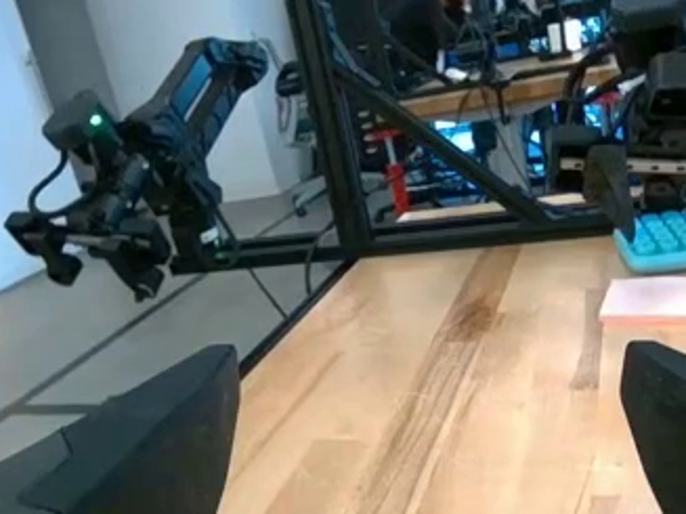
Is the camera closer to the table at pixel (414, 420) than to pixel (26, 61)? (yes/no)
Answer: Yes
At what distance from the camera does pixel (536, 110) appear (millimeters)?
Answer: The range from the camera to pixel (536, 110) is 2348 mm.
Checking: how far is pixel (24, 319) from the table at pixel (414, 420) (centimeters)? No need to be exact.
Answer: The actual distance between pixel (24, 319) and the table at pixel (414, 420) is close to 378 cm.
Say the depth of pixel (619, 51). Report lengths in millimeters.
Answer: Pixel (619, 51) has a depth from the camera of 552 mm.
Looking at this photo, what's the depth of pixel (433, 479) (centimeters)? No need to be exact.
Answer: From the viewpoint of this photo, pixel (433, 479) is 40 cm away.
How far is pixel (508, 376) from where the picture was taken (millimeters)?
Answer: From the viewpoint of this photo, pixel (508, 376) is 498 mm away.
